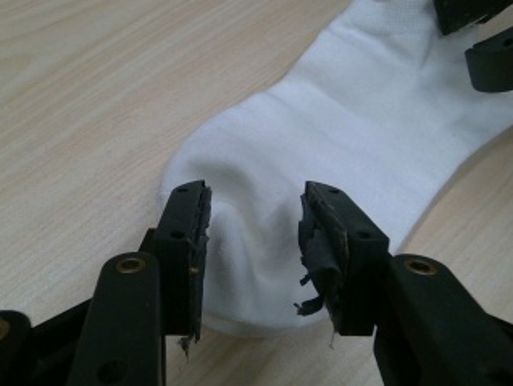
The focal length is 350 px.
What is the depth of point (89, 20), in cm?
17.7
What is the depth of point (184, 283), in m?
0.071
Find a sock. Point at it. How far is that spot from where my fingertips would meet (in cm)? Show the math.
Where the fingertips would meet: pixel (255, 217), depth ≈ 11.4 cm
Sock: pixel (370, 121), depth ≈ 14.5 cm
Forward = object depth - fingertip depth = 14.5 - 11.4 = 3.1 cm
Right of the fingertips ≈ 5.0 cm
Down from the fingertips ≈ -3.7 cm
Straight-line distance = √(forward² + right² + down²) = √(3.1² + 5.0² + (-3.7)²) = 6.9 cm
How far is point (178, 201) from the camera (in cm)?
8.5
